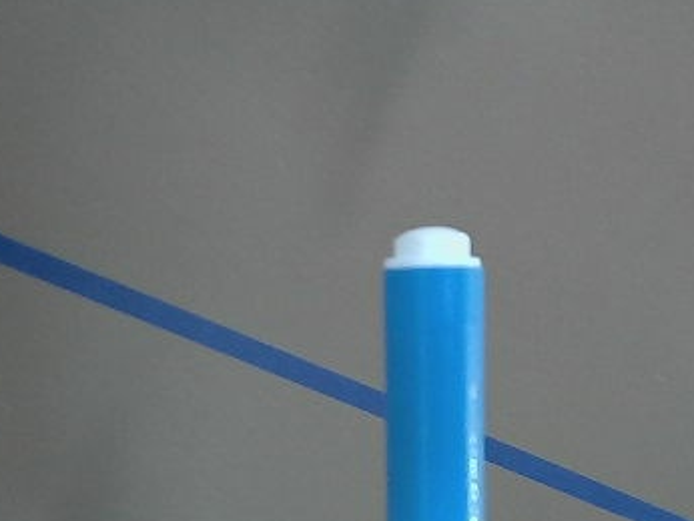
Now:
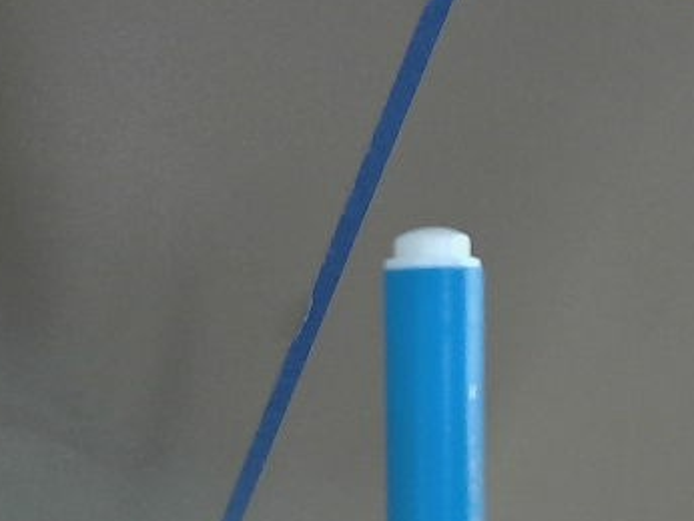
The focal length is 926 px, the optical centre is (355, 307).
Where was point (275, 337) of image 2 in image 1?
out of view
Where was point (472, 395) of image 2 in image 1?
moved
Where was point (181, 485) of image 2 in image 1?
out of view
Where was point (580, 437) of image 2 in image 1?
out of view
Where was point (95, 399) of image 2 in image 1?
out of view
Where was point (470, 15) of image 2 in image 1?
out of view
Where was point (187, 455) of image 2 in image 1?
out of view
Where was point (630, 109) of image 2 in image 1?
out of view
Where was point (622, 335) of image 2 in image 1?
out of view
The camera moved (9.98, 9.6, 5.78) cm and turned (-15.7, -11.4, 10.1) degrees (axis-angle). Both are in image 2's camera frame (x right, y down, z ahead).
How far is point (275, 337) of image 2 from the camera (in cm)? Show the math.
In image 1: out of view, so can't triangulate
Estimated depth ~ 41.3 cm
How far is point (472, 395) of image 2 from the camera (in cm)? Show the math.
In image 1: it moved, so can't triangulate
Estimated depth ~ 12.9 cm
